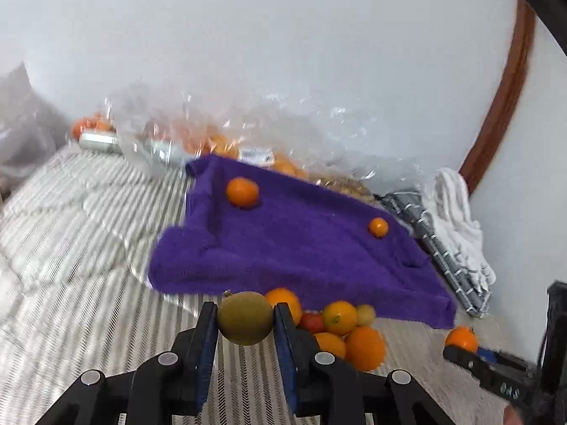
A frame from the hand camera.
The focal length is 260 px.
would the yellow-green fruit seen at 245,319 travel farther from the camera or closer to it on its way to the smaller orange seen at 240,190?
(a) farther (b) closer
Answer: a
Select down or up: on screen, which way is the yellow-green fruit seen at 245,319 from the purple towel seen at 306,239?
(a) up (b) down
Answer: b
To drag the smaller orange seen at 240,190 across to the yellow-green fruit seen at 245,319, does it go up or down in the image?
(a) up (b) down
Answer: b
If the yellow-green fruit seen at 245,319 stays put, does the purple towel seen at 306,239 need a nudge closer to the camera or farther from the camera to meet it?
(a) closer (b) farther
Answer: a
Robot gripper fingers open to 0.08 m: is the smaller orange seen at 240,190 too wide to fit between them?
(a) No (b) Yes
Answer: a
